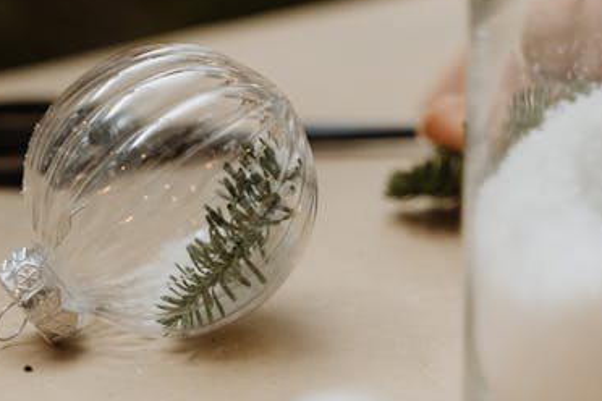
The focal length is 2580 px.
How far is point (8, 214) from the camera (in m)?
0.773
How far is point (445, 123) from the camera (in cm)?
74.7
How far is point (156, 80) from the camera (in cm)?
67.1
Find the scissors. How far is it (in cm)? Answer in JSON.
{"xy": [13, 125], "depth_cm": 83.8}
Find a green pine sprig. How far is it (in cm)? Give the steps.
Position in the image: (230, 240)
Opposite edges: (180, 330), (275, 154)
Apparent size = √((275 − 180)² + (330 − 154)²) = 200 px
Actual size ≈ 5.1 cm
Depth = focal length × actual size / apparent size = 2580 × 5.1 / 200 = 65.8 cm
